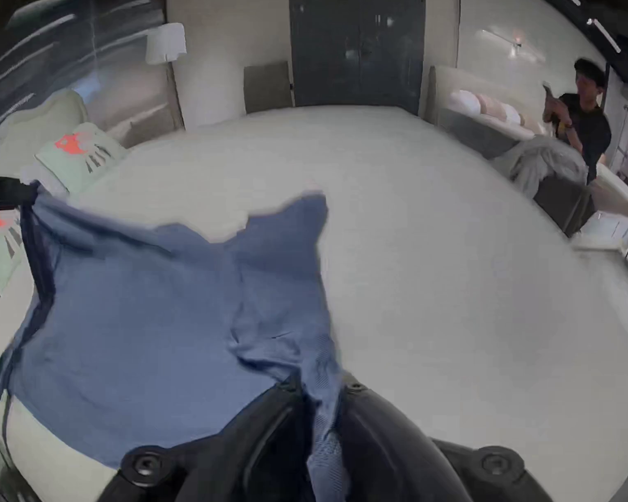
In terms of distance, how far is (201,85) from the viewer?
2011mm

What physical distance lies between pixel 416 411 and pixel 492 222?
307 mm

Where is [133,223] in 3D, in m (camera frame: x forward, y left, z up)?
(0.350, 0.336, 0.059)

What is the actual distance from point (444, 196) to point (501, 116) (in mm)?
2654

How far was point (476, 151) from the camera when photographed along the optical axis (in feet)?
5.075

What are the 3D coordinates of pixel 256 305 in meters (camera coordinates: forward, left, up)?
(0.177, 0.045, -0.042)

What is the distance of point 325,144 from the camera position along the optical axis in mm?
546

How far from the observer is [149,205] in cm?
39.4

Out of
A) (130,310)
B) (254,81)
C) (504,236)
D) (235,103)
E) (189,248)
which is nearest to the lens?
(130,310)

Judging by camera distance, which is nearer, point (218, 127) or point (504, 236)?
point (504, 236)

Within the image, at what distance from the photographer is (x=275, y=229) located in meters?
0.259

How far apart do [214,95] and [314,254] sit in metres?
2.808

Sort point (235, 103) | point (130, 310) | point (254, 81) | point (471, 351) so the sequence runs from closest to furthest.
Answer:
point (471, 351) → point (130, 310) → point (254, 81) → point (235, 103)

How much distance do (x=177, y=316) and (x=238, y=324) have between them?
0.063 meters

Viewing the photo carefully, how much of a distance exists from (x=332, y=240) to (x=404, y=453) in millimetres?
231

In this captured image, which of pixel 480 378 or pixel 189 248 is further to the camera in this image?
pixel 189 248

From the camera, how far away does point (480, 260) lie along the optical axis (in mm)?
234

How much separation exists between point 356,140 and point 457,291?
50.1 centimetres

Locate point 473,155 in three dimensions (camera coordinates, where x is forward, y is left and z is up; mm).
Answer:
(543, -457, 293)

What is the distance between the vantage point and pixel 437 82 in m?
1.914

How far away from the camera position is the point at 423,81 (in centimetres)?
210.6

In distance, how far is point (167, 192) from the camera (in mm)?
424

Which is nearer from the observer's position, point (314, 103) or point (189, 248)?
point (189, 248)
